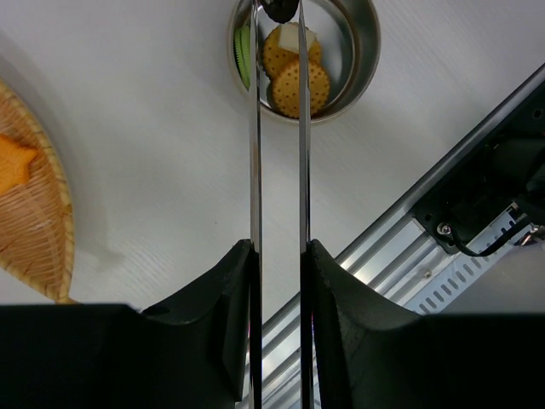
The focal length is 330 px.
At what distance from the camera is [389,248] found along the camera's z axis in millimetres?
342

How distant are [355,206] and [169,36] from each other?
224mm

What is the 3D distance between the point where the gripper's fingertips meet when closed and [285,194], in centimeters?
16.9

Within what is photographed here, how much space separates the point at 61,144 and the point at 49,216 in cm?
6.4

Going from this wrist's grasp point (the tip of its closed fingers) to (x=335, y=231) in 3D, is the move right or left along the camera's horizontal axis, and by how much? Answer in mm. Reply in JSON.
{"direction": "right", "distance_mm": 57}

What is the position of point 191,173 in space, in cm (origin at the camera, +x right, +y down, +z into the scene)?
(-7.8, -2.9, 30.2)

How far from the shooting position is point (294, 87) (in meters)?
0.259

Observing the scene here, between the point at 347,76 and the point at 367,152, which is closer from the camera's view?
the point at 347,76

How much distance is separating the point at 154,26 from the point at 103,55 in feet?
0.159

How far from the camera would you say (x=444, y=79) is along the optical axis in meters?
0.304

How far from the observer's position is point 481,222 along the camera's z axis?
0.334m

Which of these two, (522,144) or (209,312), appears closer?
(209,312)

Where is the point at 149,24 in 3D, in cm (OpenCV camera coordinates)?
(-10.4, -14.7, 26.7)

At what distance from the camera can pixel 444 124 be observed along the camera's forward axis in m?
0.315

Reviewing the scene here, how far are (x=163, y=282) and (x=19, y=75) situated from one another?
215 millimetres

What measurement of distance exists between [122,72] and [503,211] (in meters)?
0.390

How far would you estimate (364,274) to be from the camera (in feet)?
1.138

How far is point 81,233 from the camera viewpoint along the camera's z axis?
30.7 centimetres

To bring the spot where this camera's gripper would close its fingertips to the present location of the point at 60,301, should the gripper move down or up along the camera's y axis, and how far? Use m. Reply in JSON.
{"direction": "down", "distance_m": 0.059}

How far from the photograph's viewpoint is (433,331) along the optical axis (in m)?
0.032

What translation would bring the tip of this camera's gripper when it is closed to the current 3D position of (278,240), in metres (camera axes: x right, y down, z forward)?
(0.000, 0.016, 0.178)

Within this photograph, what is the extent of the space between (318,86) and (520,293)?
1.098 ft

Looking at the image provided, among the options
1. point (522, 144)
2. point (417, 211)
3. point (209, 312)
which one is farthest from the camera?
point (417, 211)

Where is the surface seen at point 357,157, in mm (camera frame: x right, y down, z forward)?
(76, -45, 314)

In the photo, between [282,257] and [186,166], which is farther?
[282,257]

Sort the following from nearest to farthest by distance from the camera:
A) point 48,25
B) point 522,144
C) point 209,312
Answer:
point 209,312 → point 48,25 → point 522,144

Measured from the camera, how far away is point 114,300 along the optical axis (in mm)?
327
